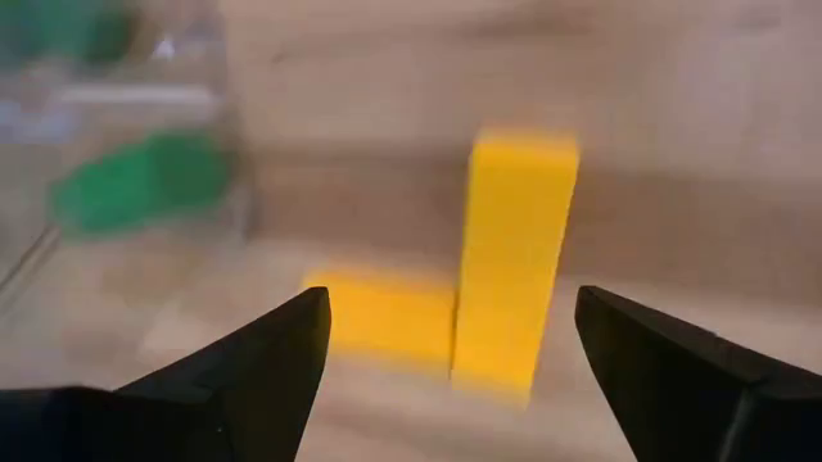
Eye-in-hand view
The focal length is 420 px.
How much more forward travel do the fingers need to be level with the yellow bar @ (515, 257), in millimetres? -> It's 24mm.
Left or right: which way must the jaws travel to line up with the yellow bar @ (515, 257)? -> Right, judging by the image.
